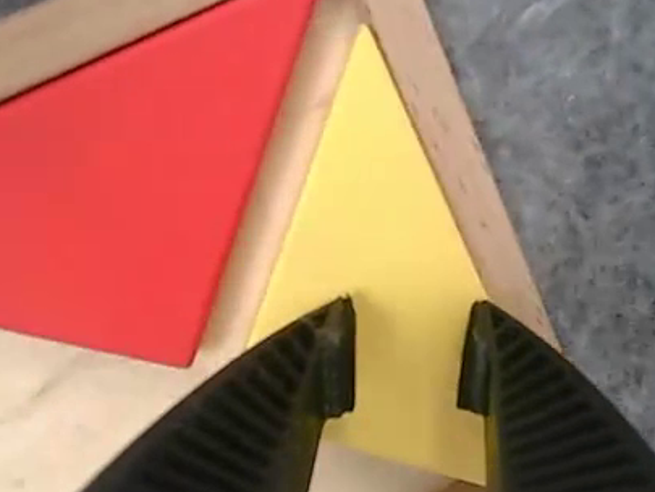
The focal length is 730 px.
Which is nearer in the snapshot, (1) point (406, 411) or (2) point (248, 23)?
(2) point (248, 23)

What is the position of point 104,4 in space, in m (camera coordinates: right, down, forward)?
(-0.033, -0.036, 0.110)

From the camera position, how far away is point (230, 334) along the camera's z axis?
135 millimetres

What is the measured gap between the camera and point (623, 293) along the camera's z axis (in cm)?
14.4

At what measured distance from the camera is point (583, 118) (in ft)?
0.432

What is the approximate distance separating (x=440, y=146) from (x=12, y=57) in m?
0.068

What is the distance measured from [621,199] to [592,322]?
2.6cm

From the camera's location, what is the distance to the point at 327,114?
0.124 m

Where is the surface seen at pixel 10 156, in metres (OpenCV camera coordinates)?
(-0.048, -0.014, 0.116)

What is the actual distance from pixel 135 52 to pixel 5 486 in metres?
0.079

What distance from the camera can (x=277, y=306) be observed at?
0.435 feet

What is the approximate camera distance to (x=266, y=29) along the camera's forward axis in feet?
0.372

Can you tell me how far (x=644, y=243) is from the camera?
0.141 meters

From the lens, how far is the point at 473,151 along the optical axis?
0.418 ft

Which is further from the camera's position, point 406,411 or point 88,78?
point 406,411

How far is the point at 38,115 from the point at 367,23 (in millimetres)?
53

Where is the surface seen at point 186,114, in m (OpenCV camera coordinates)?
(-0.022, -0.021, 0.116)

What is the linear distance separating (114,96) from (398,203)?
0.050m

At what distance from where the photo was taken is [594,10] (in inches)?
4.94
